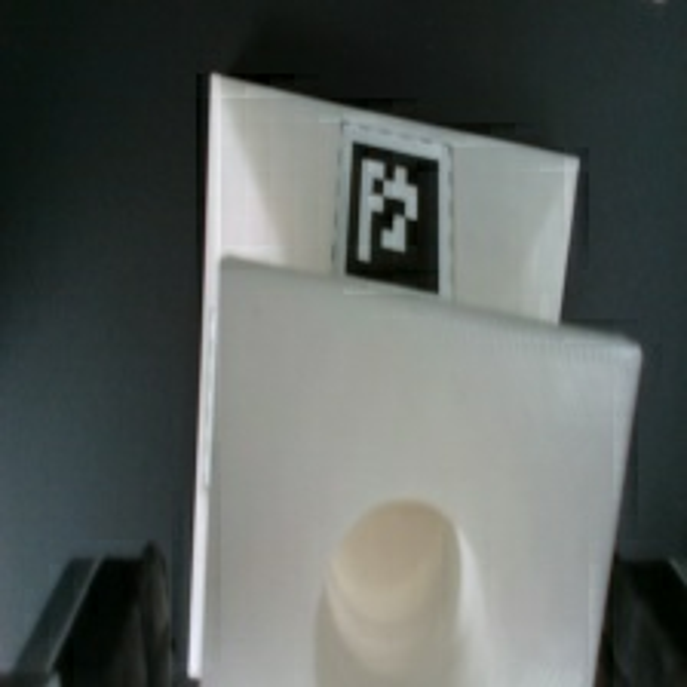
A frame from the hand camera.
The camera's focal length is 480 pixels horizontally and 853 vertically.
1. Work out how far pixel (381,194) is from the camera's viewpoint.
0.114 meters.
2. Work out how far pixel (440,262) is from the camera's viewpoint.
0.115 meters.
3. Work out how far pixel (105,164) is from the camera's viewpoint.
0.123 meters.
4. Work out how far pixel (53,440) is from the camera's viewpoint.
0.131 meters.
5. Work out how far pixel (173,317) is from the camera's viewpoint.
0.128 meters.
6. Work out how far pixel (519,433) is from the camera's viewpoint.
0.072 meters.
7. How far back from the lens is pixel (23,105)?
0.121 meters.
